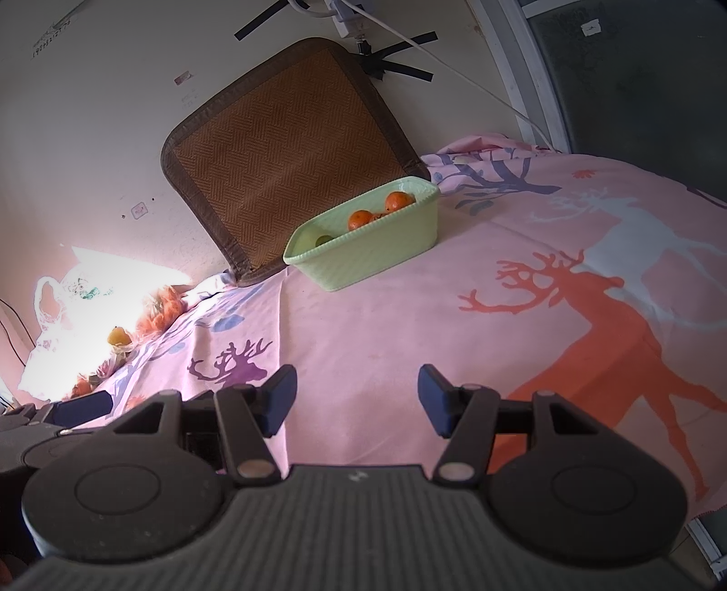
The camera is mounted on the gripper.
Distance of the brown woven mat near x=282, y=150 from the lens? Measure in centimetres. 53.2 centimeters
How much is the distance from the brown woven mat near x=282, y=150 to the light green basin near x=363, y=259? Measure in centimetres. 32.1 centimeters
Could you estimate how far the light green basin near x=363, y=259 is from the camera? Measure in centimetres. 32.7 centimeters
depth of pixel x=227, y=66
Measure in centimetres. 46.5 centimeters
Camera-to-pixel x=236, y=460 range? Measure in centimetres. 5.9 centimeters
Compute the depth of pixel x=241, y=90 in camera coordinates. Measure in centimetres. 47.7 centimeters
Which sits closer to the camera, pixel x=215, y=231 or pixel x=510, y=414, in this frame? pixel x=510, y=414
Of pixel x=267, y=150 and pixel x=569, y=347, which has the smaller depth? pixel x=569, y=347
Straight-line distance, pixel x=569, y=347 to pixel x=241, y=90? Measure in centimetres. 58.2 centimeters
